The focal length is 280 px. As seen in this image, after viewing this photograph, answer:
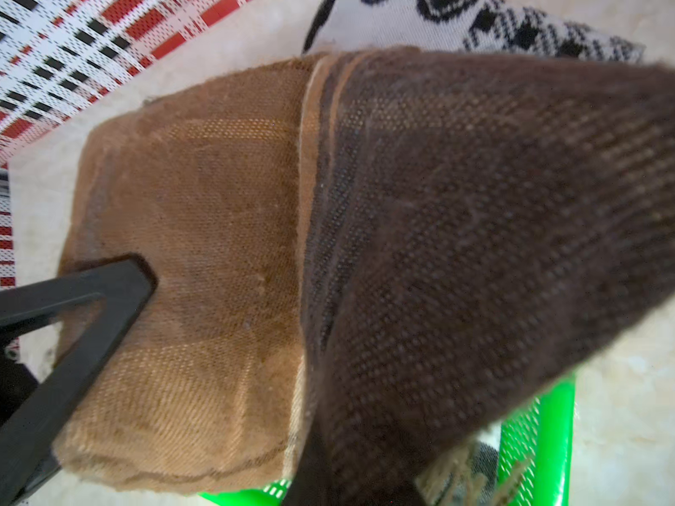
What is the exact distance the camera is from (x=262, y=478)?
126mm

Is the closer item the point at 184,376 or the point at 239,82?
the point at 184,376

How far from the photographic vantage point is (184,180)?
5.08 inches

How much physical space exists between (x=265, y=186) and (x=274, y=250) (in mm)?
26

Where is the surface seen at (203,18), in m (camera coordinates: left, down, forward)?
(0.217, -0.356, 0.463)

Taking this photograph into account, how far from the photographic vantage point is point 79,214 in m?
0.142

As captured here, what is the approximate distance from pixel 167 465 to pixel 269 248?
0.094 m

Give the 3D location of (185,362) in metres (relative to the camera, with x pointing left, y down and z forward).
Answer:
(0.062, 0.042, 0.119)

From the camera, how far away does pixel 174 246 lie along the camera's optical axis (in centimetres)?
12.6

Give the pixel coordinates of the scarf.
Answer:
(487, 219)

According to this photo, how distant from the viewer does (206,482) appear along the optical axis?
125 mm

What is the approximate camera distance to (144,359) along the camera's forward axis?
11.9cm

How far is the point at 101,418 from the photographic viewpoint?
112 millimetres

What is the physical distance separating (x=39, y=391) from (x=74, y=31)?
0.571m

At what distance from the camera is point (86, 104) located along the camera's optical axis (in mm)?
555

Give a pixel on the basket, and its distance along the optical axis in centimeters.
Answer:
[554, 439], 20.1 centimeters

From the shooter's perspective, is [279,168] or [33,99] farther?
[33,99]

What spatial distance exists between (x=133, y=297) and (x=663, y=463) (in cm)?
42.4

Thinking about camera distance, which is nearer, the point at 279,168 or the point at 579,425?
the point at 279,168
